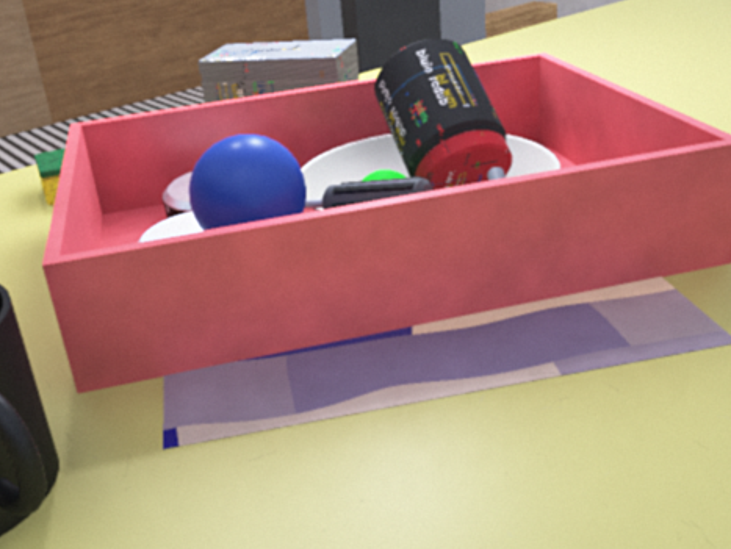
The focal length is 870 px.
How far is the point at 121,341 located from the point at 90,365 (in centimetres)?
2.1

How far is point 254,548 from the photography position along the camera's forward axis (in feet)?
1.11

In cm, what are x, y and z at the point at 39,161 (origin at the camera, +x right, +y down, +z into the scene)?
(-27.2, -9.4, 71.4)

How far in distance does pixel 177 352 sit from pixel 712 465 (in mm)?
261

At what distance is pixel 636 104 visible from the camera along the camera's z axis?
575 millimetres

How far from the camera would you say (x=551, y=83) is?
69.3 cm

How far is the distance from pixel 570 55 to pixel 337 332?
654mm

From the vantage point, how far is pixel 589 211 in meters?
0.48

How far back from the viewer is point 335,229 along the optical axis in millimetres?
445

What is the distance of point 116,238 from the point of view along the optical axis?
62.3 centimetres

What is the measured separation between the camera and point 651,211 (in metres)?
0.49

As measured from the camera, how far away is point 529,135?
73.2cm

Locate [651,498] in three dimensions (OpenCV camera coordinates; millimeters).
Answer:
(113, 89, 347)

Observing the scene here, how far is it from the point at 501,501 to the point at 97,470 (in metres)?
0.18

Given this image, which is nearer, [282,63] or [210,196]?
[210,196]
